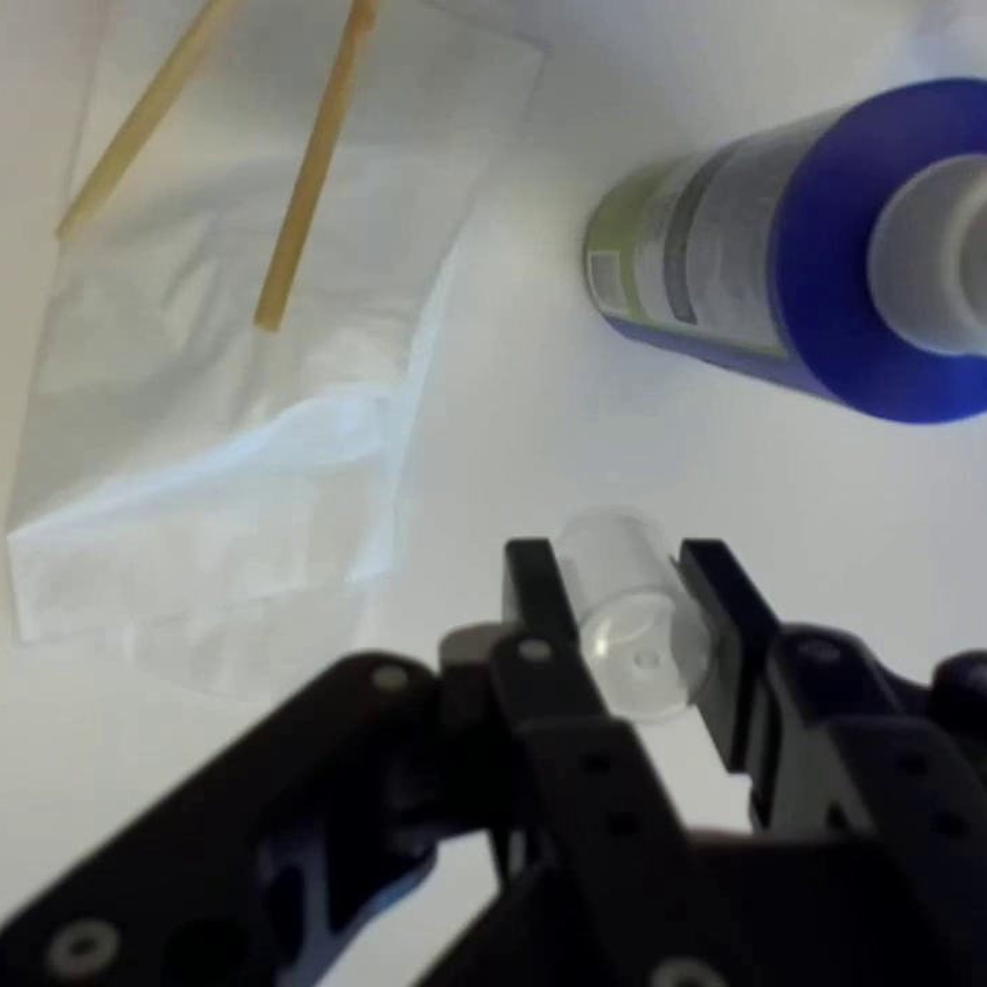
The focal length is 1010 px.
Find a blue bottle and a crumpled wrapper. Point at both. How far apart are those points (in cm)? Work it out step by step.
Blue bottle: pixel (835, 276), depth ≈ 15.8 cm
Crumpled wrapper: pixel (204, 439), depth ≈ 27.7 cm
Offset across the image ≈ 12.7 cm
Depth offset = 27.7 - 15.8 = 11.9 cm
Straight-line distance = √(offset across the image² + depth offset²) = √(12.7² + 11.9²) = 17.4 cm
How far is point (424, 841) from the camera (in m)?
0.123
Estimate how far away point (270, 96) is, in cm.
26.1
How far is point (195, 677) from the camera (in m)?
0.299
